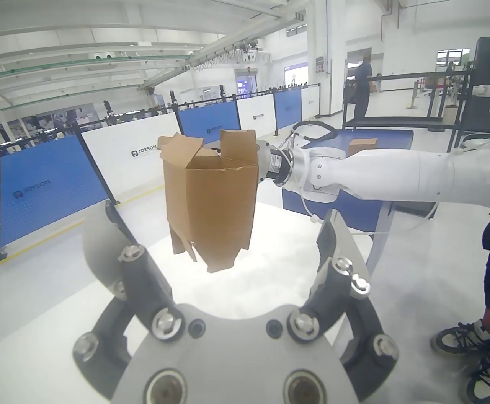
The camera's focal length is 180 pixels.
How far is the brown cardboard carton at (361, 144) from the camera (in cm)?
63.9
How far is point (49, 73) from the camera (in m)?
3.938
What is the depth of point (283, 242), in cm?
56.6
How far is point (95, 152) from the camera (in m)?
2.507
